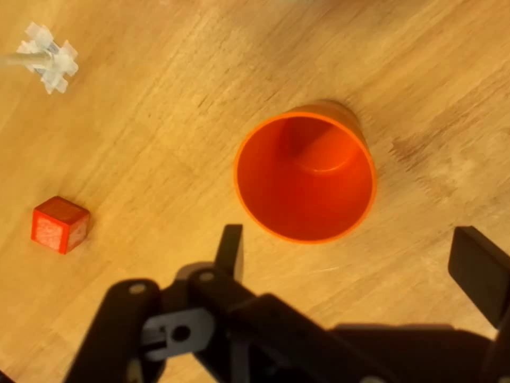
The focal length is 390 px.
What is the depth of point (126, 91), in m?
0.31
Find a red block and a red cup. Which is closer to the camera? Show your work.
Red block: at (59, 217), depth ≈ 34.8 cm
Red cup: at (305, 178), depth ≈ 28.6 cm
Compare the depths: 28.6 < 34.8
Answer: red cup
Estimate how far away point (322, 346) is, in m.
0.08
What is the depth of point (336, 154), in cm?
28.4
